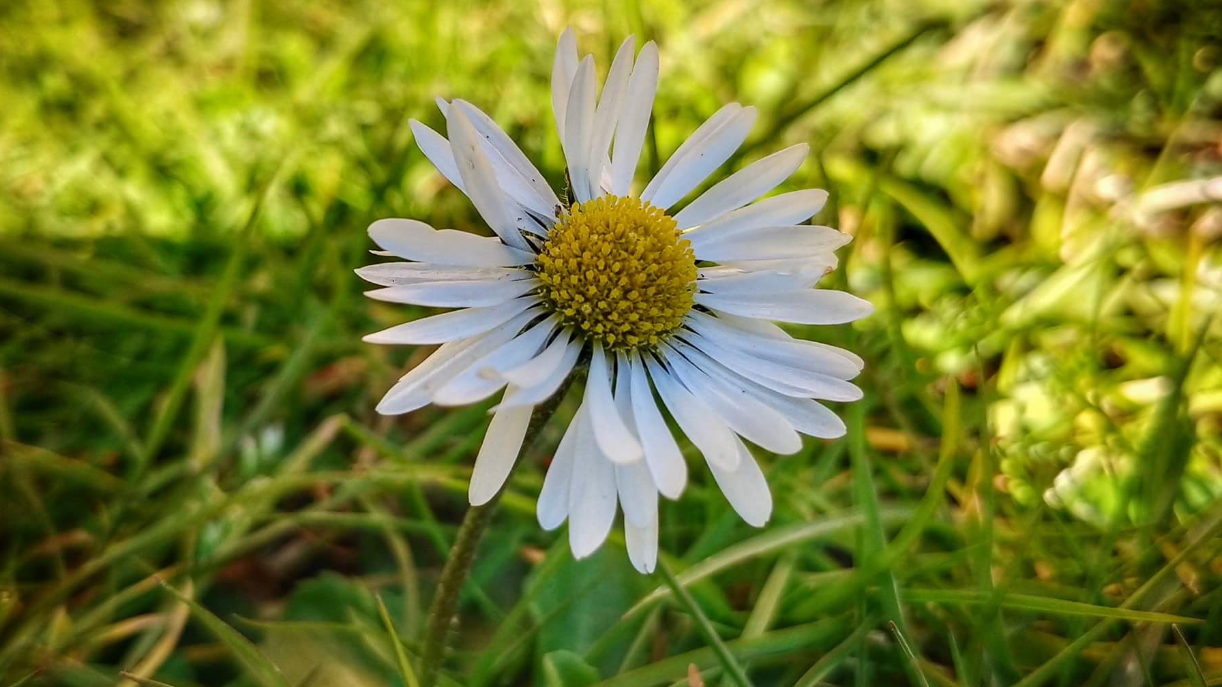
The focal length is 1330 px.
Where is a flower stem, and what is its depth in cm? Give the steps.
Location: (467, 552)
Endpoints: (419, 675), (578, 362)
Apparent size = sqrt((578 - 419)^2 + (675 - 362)^2) = 351 px
True size ≈ 1.5 cm
Depth = focal length * true size / apparent size = 1330 * 1.5 / 351 = 5.7 cm
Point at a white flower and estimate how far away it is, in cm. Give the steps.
Location: (619, 302)
Endpoints: (414, 135), (795, 449)
Apparent size = sqrt((795 - 414)^2 + (449 - 135)^2) = 494 px
True size ≈ 2.1 cm
Depth = focal length * true size / apparent size = 1330 * 2.1 / 494 = 5.7 cm
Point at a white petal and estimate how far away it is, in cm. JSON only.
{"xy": [771, 368], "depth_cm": 5.9}
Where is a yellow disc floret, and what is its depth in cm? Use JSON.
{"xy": [618, 272], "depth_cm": 5.8}
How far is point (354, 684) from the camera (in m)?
0.067
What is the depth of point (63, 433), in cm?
8.0
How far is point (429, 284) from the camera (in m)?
0.055
